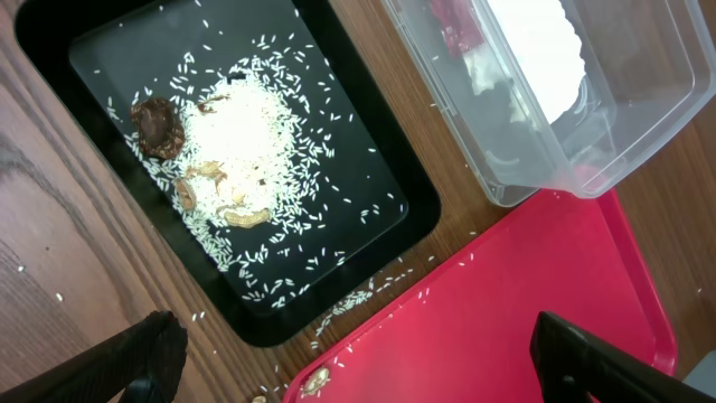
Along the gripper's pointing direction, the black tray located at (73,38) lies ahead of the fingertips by 8.0 in.
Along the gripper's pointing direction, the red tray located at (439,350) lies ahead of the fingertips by 7.0 in.
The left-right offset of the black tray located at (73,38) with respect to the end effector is 7.8 in left.
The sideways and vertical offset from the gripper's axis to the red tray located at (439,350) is 3.1 in right and 8.2 in down.
